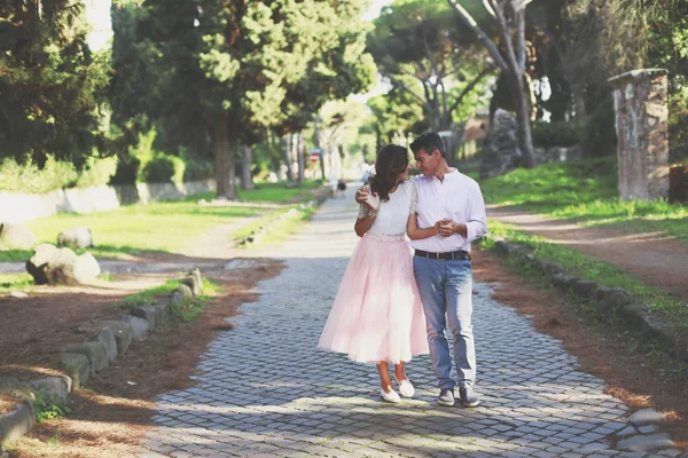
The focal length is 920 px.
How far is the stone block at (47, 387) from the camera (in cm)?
622.5
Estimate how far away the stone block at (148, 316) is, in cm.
933.6
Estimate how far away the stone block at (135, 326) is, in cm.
881.2
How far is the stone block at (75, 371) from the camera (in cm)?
682.0
